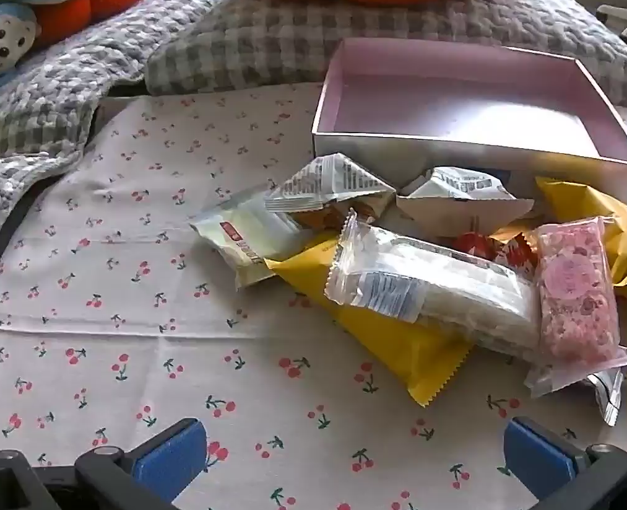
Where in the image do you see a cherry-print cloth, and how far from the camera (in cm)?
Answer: (x=123, y=388), 25.3 centimeters
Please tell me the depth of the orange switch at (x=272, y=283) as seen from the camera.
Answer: I don't see any orange switch in this image.
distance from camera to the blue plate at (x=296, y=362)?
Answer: I can't spot any blue plate.
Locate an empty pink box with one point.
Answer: (x=457, y=103)
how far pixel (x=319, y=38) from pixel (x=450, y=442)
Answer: Approximately 41.3 centimeters.
